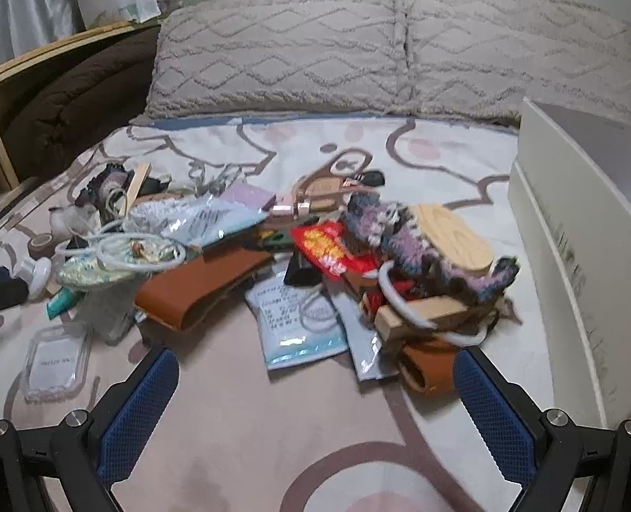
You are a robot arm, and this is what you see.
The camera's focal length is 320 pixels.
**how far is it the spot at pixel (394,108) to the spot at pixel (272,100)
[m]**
0.261 meters

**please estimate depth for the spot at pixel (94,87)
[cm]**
55.1 centimeters

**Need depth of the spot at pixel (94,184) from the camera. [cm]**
38.9 centimeters

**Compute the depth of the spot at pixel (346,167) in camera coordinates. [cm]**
38.4 centimeters

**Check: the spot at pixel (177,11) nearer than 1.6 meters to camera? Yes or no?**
yes

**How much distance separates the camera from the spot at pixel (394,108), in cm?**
59.5 centimeters

